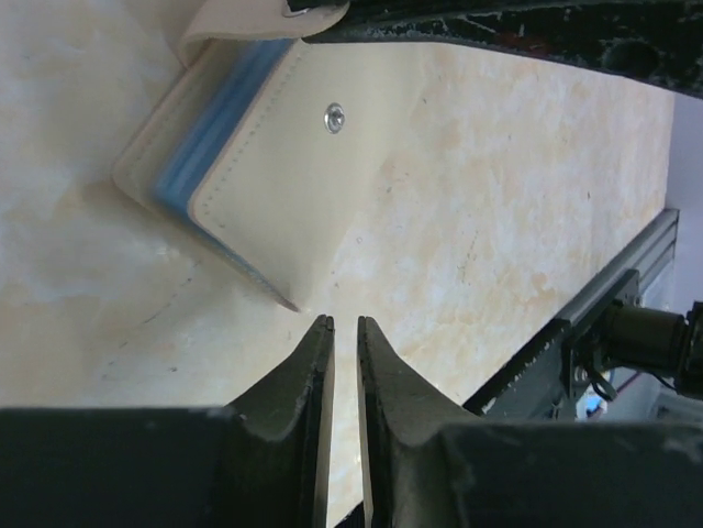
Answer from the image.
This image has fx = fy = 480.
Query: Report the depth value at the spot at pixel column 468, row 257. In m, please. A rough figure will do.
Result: 0.28 m
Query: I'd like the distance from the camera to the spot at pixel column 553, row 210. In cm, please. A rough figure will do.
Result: 36 cm
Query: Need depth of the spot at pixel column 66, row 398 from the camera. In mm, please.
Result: 131 mm
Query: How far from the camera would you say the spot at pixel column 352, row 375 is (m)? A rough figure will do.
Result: 0.22 m
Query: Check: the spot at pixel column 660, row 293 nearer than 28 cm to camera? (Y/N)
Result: N
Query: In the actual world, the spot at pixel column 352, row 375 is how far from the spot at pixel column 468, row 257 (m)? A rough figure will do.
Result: 0.11 m
